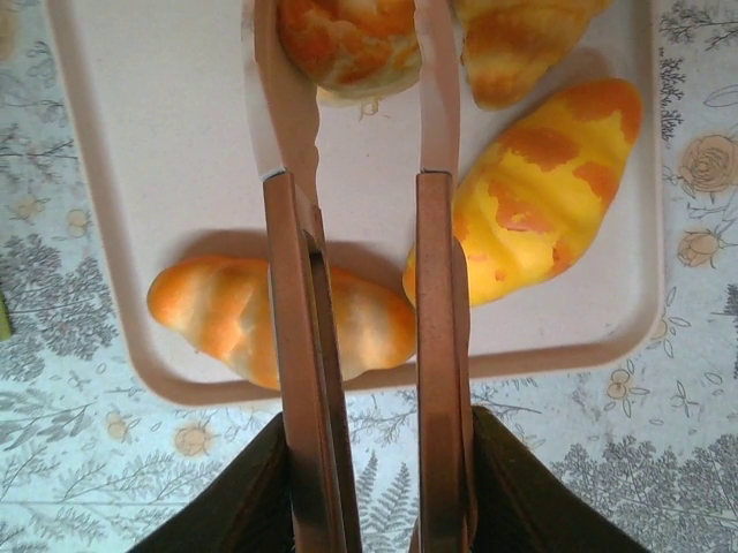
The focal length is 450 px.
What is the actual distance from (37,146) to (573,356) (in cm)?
29.6

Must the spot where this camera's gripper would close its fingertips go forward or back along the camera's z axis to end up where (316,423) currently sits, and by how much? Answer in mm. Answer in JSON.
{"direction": "back", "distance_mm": 20}

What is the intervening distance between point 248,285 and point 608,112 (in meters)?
0.167

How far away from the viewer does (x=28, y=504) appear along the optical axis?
270 millimetres

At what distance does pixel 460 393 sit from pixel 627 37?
204mm

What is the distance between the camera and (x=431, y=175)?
3.52 inches

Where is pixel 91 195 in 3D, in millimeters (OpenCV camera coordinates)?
(-139, -43, 222)

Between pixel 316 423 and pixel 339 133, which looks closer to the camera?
pixel 316 423

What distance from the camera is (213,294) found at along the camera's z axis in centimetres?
20.3

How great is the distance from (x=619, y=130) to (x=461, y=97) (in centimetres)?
7.0

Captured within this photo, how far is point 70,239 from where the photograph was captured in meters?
0.239

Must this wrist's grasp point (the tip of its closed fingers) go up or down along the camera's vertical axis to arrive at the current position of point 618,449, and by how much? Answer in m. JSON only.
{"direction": "down", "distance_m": 0.058}

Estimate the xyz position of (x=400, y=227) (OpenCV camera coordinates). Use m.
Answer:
(0.015, -0.026, 0.222)

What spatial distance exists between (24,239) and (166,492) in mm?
163

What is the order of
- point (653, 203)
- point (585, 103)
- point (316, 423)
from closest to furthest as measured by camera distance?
point (316, 423)
point (585, 103)
point (653, 203)

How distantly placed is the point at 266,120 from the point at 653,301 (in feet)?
0.668

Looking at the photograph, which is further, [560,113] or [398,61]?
[560,113]

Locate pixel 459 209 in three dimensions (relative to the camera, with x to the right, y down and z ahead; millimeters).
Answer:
(38, -31, 193)

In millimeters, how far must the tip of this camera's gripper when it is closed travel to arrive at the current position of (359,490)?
179

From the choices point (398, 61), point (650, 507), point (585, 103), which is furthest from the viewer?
point (650, 507)

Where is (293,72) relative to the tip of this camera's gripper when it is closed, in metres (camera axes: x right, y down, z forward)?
(-0.020, -0.082, 0.011)

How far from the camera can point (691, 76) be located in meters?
0.203

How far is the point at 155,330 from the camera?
240 mm

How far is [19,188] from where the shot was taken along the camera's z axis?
0.236 m

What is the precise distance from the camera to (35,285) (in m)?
0.245

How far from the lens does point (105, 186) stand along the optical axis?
0.746 ft

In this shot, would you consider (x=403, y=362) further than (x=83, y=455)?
No
